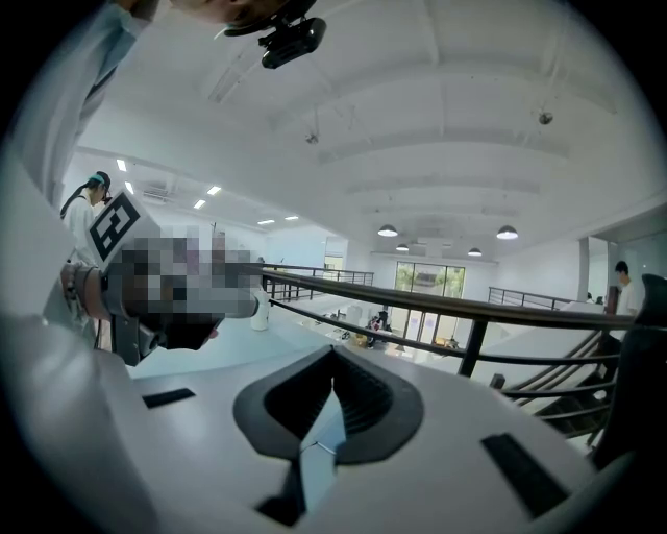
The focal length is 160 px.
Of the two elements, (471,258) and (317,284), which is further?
(471,258)

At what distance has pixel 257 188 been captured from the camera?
265.1 centimetres

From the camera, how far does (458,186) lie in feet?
10.474

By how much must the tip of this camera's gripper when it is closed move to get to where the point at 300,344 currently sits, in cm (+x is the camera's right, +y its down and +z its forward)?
(-14.6, 27.7, 51.4)

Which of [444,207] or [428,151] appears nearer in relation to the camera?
[428,151]

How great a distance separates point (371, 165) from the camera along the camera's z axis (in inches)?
134.41

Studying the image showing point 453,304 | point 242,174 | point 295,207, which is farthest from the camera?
point 295,207

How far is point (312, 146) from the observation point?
9.658 feet

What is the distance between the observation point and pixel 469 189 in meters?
3.131

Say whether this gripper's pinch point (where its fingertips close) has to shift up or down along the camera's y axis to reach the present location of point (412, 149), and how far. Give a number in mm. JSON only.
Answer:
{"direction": "up", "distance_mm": 2556}

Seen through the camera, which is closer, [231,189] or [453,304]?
[453,304]

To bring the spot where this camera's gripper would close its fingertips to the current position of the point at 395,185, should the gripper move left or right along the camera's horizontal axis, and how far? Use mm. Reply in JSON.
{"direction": "right", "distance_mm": 1630}

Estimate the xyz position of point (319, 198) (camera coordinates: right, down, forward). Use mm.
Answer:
(-457, -1846, 3974)

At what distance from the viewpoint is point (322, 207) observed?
4.138m

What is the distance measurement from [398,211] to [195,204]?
7.226 meters

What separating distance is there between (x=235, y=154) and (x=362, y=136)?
8.019 feet

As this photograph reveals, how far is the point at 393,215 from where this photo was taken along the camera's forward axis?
5388mm

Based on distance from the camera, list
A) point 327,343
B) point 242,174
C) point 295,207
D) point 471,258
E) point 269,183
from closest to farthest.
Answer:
point 327,343 < point 242,174 < point 269,183 < point 295,207 < point 471,258

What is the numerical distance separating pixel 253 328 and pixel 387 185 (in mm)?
4557

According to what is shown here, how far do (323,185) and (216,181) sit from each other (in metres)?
2.647

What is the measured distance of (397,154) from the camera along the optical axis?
9.552 ft

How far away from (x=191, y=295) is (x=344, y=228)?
520.9 cm

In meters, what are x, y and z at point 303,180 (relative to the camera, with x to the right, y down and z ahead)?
(-0.783, -2.078, 3.429)

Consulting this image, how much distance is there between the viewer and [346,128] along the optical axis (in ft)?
8.028

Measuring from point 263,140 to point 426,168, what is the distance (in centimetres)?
364.8

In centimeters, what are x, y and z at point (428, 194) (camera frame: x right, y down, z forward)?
(267.7, -212.0, 391.4)

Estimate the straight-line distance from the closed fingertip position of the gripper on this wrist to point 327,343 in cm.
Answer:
62.3
